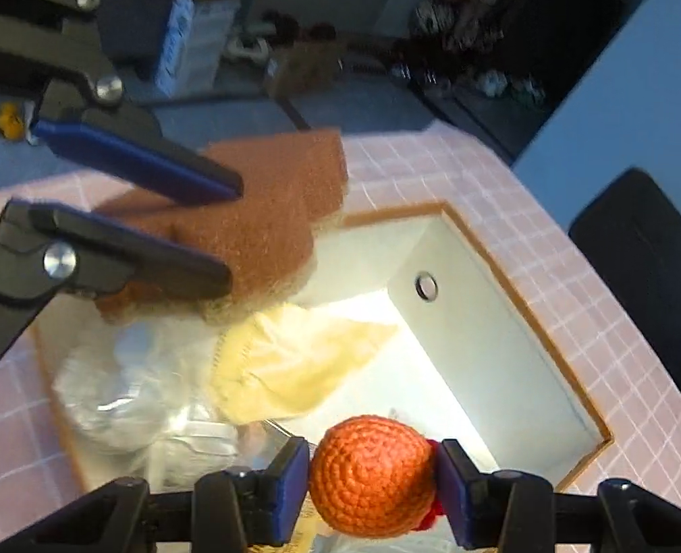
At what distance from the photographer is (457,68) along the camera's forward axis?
2336 millimetres

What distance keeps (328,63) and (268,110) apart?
0.32 metres

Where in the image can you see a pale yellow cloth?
(295, 365)

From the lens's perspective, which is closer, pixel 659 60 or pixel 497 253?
pixel 497 253

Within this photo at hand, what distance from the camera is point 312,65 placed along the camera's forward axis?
1736 millimetres

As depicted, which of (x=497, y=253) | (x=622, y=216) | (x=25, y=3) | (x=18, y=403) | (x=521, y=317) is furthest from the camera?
(x=622, y=216)

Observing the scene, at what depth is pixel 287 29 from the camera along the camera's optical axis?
1.78 meters

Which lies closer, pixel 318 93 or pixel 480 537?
pixel 480 537

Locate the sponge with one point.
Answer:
[275,213]

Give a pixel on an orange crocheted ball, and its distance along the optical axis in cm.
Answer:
[373,476], 12.3 cm

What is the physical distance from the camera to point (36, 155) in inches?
47.23

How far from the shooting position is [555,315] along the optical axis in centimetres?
48.8

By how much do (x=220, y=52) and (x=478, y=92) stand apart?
4.962ft

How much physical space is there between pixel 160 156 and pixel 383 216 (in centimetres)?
22.3

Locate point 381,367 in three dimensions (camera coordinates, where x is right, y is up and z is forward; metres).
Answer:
(0.030, -0.066, 0.363)

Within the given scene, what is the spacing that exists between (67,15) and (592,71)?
72.45 inches

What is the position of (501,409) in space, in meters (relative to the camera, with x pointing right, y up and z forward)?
(0.112, -0.091, 0.331)

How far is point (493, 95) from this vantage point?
2523 millimetres

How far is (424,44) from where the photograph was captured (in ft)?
7.54

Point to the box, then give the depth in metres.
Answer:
(525, 361), 0.309 metres

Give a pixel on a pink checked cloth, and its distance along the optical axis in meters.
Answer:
(640,361), 0.500 meters

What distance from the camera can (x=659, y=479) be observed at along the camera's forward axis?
15.75 inches
